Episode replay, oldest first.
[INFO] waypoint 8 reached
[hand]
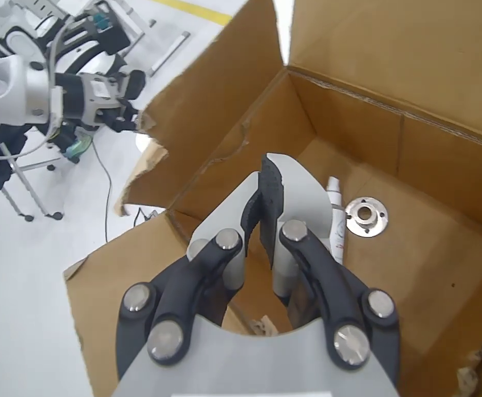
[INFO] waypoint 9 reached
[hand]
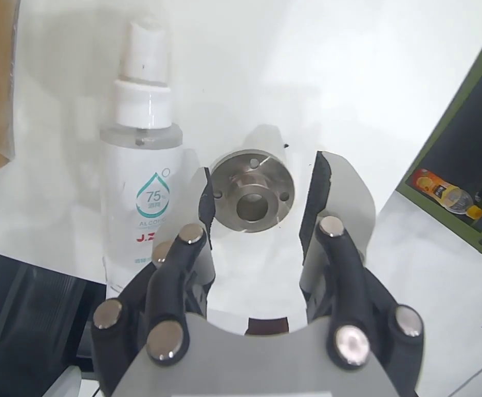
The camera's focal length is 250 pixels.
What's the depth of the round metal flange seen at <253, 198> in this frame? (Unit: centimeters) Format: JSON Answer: {"value_cm": 14.9}
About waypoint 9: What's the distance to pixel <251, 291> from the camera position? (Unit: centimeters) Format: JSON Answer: {"value_cm": 20.5}
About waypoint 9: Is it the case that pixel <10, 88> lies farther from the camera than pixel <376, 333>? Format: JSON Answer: {"value": true}
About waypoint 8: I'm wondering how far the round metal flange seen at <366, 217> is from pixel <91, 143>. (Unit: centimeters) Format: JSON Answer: {"value_cm": 227.5}
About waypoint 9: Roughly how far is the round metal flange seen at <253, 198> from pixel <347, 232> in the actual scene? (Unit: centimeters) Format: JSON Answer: {"value_cm": 7.2}
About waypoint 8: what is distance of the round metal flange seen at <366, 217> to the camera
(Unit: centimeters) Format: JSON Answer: {"value_cm": 32.4}
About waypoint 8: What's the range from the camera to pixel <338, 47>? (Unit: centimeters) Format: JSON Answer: {"value_cm": 21.5}
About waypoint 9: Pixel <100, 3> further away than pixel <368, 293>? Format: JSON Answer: {"value": true}
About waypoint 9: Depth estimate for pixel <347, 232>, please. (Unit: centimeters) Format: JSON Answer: {"value_cm": 8.5}
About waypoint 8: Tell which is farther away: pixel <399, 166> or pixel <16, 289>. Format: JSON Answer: {"value": "pixel <16, 289>"}
